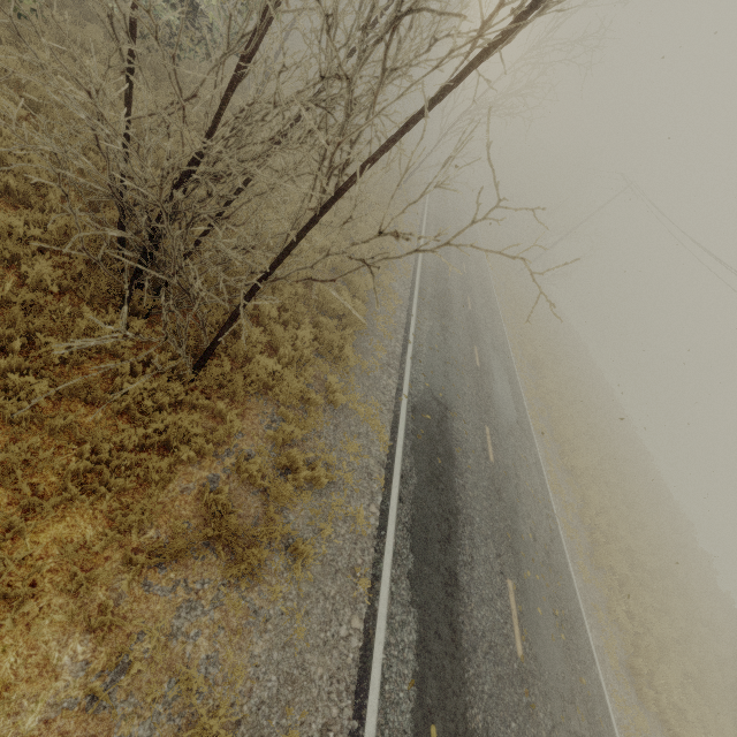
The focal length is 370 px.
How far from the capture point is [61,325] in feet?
16.7

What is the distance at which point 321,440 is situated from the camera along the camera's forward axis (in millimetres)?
7543

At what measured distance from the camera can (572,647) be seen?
8.94 m

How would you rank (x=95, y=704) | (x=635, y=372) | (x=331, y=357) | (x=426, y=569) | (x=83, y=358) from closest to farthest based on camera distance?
(x=95, y=704)
(x=83, y=358)
(x=426, y=569)
(x=331, y=357)
(x=635, y=372)

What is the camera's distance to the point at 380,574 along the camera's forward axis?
6523 millimetres

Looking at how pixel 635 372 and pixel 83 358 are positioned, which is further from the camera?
pixel 635 372

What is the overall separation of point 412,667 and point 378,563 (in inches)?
61.2

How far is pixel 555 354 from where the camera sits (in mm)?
27719

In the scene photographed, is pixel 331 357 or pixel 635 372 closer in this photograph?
pixel 331 357

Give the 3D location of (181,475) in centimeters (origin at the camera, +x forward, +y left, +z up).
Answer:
(545, 277, -158)

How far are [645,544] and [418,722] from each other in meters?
16.8

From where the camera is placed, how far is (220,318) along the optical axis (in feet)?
24.3

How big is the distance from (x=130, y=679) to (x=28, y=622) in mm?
1227

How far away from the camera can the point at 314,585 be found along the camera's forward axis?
5750mm

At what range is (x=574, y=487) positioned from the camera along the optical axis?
1552 centimetres

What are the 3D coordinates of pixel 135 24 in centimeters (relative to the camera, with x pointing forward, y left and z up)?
(428, 271, 399)

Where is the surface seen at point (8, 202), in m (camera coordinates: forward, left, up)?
(6.07, 5.92, 2.74)

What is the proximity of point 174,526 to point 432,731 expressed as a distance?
16.0 feet

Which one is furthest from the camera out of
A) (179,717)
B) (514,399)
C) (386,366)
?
(514,399)

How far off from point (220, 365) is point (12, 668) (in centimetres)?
445

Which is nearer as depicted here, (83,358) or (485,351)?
(83,358)

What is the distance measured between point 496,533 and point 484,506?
70 centimetres
